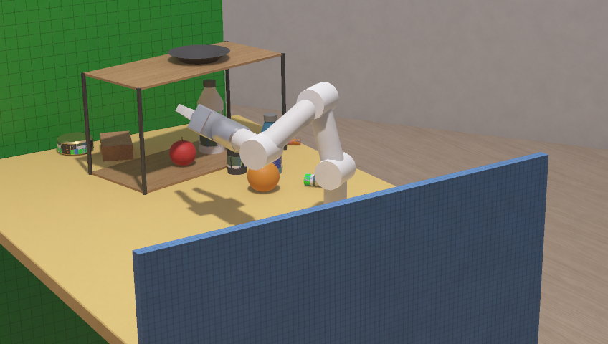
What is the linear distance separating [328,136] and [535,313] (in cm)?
52.0

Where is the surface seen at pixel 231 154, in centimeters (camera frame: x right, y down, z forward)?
(-16.0, -3.9, 264.3)

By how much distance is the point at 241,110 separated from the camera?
5.938 m

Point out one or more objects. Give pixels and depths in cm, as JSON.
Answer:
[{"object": "can", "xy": [73, 144], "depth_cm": 278.8}]

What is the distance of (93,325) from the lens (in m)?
1.993

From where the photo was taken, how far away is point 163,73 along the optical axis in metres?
2.585

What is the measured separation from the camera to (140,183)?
2.593 meters

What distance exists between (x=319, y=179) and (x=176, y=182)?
43.8 centimetres

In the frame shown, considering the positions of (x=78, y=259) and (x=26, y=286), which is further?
(x=26, y=286)

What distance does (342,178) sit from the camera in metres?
2.273

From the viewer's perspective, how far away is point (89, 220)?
240.1 cm

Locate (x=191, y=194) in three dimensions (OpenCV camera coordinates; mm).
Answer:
(-240, 48, 2538)

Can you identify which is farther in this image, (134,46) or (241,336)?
(134,46)

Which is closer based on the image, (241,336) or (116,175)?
(241,336)

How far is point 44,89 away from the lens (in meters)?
2.893

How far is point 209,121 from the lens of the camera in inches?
90.52

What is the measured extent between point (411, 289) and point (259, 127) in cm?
102.9

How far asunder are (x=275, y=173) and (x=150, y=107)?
658mm
